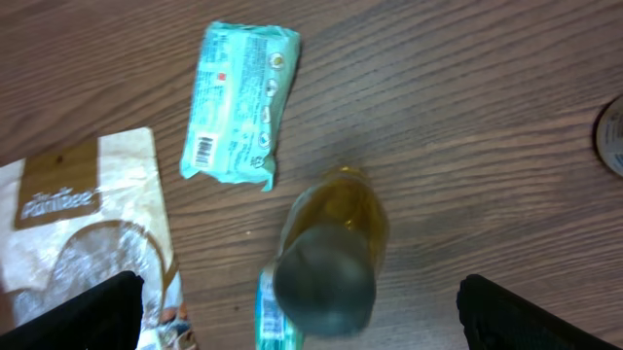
### If someone denied that the brown PanTree snack pouch at (85,225) is nearer the camera than the yellow bottle at (334,234), would they be wrong or right?
Right

### If a photographer sorted just the brown PanTree snack pouch at (85,225) and the yellow bottle at (334,234) into near and far layers, would the brown PanTree snack pouch at (85,225) go in the foreground or the background?
The background

### Which side of the brown PanTree snack pouch at (85,225) is the midpoint between the yellow bottle at (334,234) and the brown PanTree snack pouch at (85,225), left or right?
Right

### In a pixel editor, which arrow, left or right, would you hold to drag a marker placed on the yellow bottle at (334,234) over to the brown PanTree snack pouch at (85,225)?
Left

